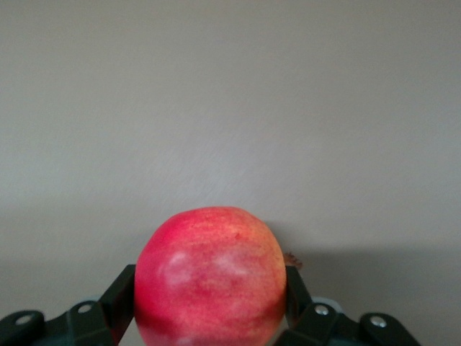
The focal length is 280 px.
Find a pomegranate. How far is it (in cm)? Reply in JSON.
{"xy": [210, 275], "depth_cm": 12.2}
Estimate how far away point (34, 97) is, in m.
0.259
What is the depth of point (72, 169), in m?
0.241
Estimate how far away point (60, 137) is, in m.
0.248
